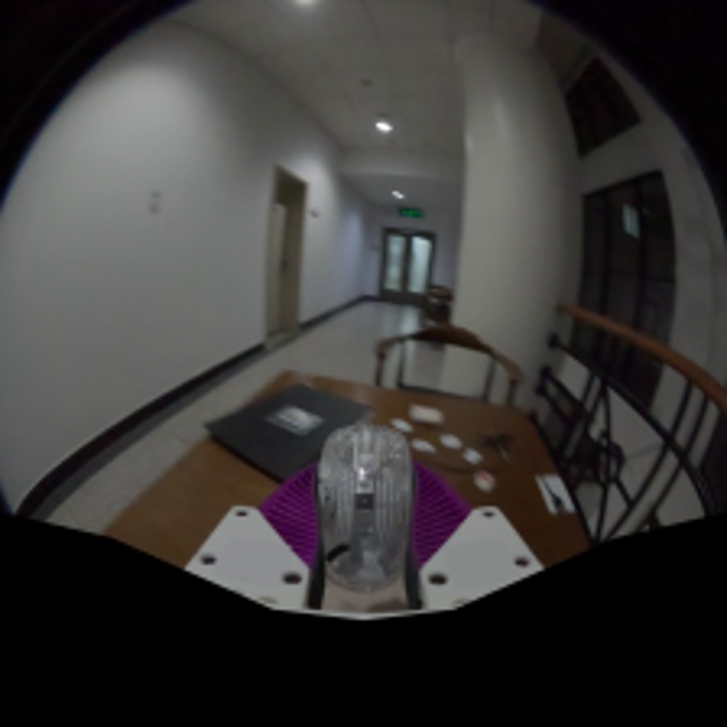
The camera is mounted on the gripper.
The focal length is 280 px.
<question>Depth reading at the spot at pixel <332, 598> (feet)?</question>
<answer>approximately 0.8 feet</answer>
<question>From the spot at pixel <251, 394>, how far is the spot at pixel <280, 222> (feet)?</question>
<answer>approximately 7.5 feet</answer>
<question>Identify the one closer to the camera: the spot at pixel <280, 222> or the spot at pixel <235, 206>.</question>
<answer>the spot at pixel <235, 206></answer>
<question>For this image, determine the depth of the spot at pixel <358, 413>. (in feet)</question>
<answer>approximately 2.1 feet</answer>
<question>Is the spot at pixel <426, 212> or is the spot at pixel <342, 258> the farther one from the camera?</question>
<answer>the spot at pixel <426, 212></answer>
<question>Depth estimate for the spot at pixel <251, 394>, please. (in feet)</question>
<answer>approximately 7.3 feet</answer>
<question>In three-dimensional space, how far apart are the spot at pixel <426, 212> and the spot at pixel <235, 206> (feet)?</question>
<answer>approximately 17.9 feet</answer>
